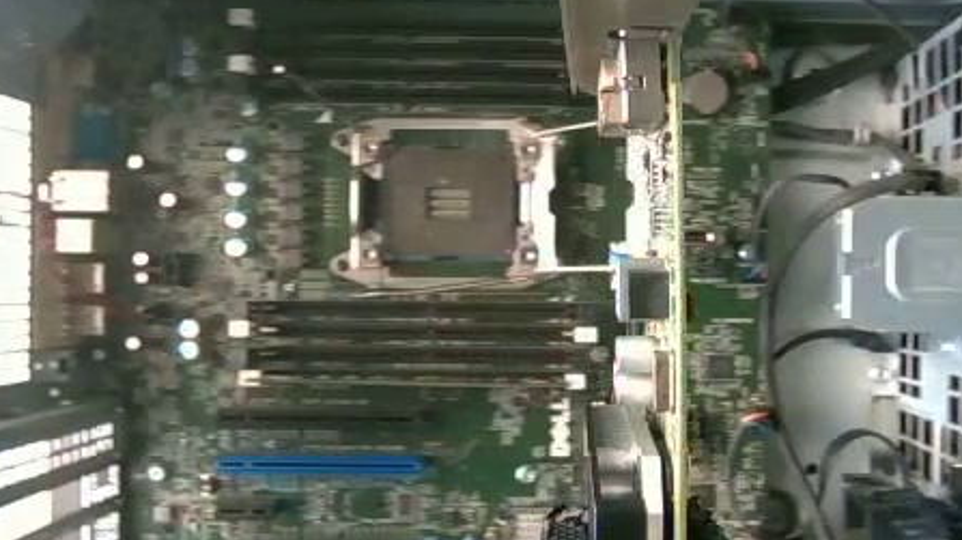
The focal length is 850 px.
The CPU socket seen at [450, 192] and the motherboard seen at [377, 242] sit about 1.5 inches from each other.
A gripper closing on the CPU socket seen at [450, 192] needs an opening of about 3.4 inches.
